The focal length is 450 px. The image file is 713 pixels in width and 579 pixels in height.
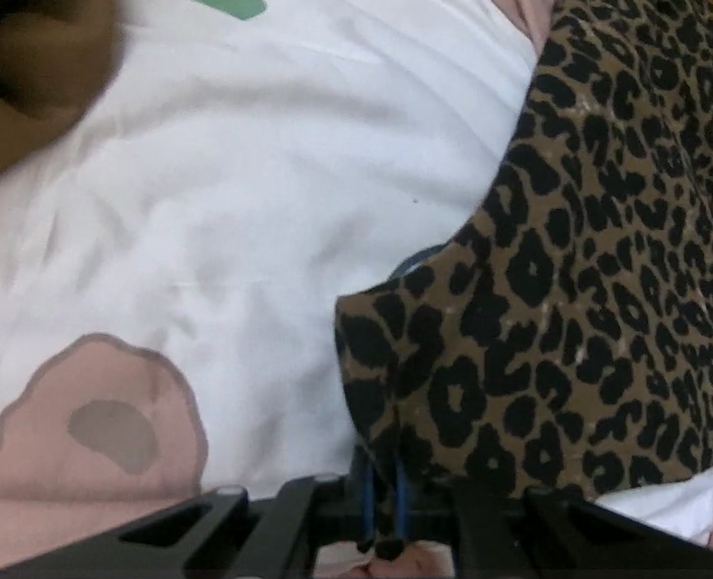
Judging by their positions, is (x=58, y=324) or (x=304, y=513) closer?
(x=304, y=513)

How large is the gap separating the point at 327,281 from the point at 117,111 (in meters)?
0.093

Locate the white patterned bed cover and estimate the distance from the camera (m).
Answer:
(233, 182), 0.137 m

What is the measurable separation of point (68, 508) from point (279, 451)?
72 mm

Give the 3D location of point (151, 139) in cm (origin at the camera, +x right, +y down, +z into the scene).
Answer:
(-6.6, -5.0, 12.9)

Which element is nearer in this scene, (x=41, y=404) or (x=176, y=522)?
(x=176, y=522)

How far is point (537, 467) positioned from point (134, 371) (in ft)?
0.527

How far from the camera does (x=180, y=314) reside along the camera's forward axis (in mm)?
127

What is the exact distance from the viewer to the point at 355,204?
0.500ft

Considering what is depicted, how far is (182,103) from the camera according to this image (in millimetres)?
133

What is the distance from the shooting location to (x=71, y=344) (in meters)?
0.113

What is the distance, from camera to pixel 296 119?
0.486ft

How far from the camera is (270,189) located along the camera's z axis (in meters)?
0.141

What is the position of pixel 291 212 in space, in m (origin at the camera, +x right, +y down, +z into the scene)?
(-0.021, -0.025, 0.143)

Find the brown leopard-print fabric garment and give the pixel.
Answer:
(625, 291)

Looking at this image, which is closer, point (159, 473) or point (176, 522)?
point (176, 522)

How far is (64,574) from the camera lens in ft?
0.162

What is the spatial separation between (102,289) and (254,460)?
2.76 inches

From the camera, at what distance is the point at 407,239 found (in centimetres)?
15.9
